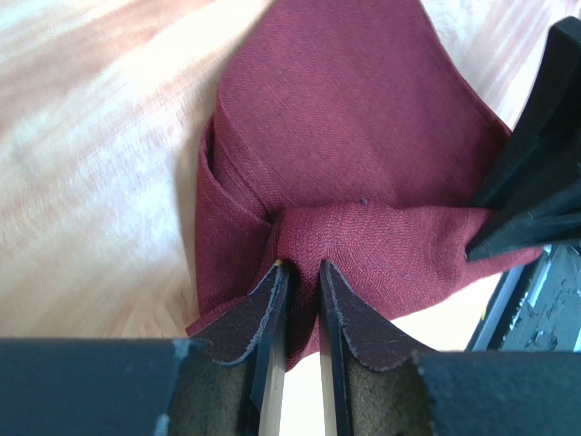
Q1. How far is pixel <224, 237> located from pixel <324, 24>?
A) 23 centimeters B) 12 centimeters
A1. B)

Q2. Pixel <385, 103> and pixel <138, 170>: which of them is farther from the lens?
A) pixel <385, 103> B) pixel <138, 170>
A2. A)

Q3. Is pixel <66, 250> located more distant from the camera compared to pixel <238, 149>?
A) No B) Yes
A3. A)

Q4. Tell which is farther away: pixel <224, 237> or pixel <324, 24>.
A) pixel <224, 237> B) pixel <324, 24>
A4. B)

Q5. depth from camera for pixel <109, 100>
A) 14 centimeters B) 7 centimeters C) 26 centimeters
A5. A)

